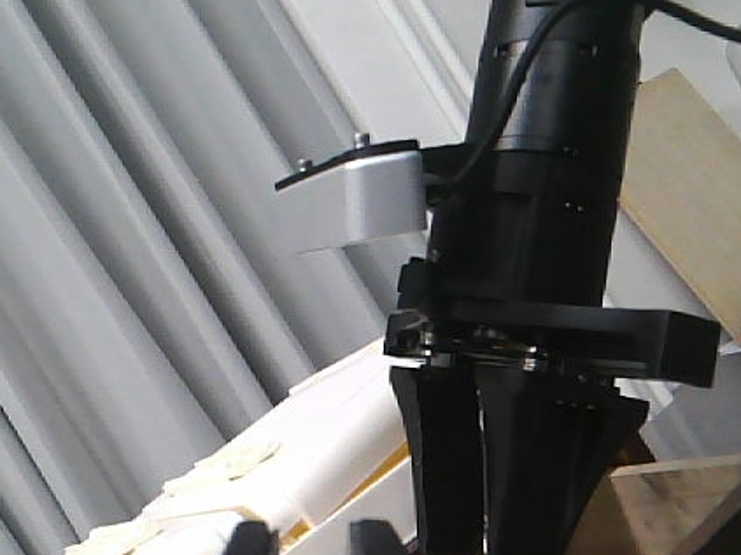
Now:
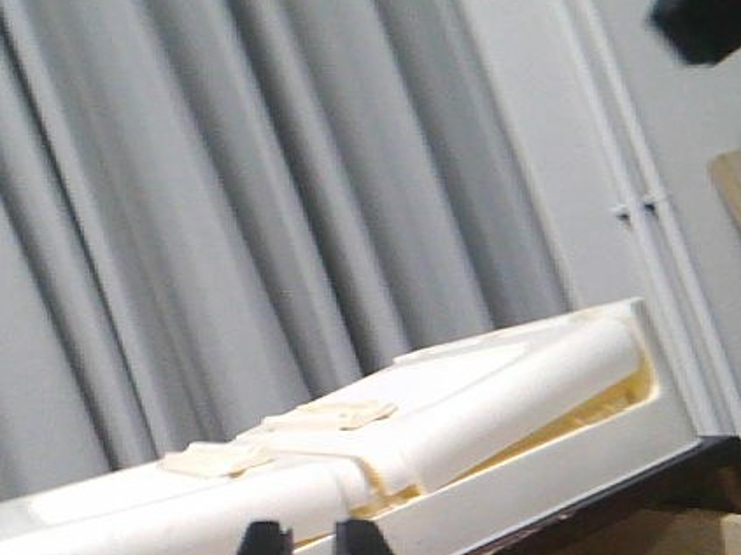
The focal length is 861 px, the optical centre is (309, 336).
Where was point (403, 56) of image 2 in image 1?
[245, 96]
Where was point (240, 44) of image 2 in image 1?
[79, 119]
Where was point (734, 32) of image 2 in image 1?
moved
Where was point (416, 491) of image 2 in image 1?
[304, 526]
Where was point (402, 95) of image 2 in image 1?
[251, 134]
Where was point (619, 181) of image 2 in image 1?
hidden
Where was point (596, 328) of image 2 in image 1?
hidden
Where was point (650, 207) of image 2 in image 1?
hidden
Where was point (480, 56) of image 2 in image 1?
[319, 81]
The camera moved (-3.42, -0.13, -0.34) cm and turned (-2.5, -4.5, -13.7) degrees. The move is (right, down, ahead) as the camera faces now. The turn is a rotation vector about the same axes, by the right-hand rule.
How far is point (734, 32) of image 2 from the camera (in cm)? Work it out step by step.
Same point in image 1: it moved, so can't triangulate
Estimated depth ≈ 25.3 cm
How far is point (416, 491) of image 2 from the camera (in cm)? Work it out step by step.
Same point in image 1: (304, 526)
Lens distortion: small
Without the rotation = (304, 526) rotated by (2.5, 4.5, 13.7) degrees = (331, 489)
Parallax in x = 331 - 416 = -85 px
Pixels from centre = 331 - 309 = 22 px
Depth = (focal length * move right - pixels from centre * move ahead) / parallax = (861 * (-3.42) - 22 * (-0.34)) / (-85) = (-2944.62 - (-7.48)) / (-85) = -2937.14 / (-85) = 34.6 cm
